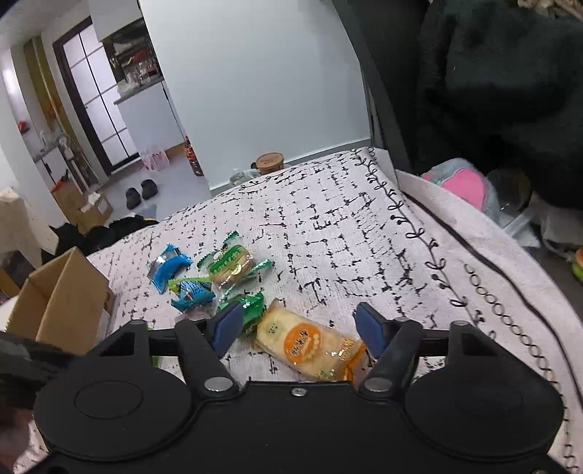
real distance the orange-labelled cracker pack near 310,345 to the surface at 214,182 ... 136.9 cm.
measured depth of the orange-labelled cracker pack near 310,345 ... 17.5 cm.
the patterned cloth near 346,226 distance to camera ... 29.4 cm.
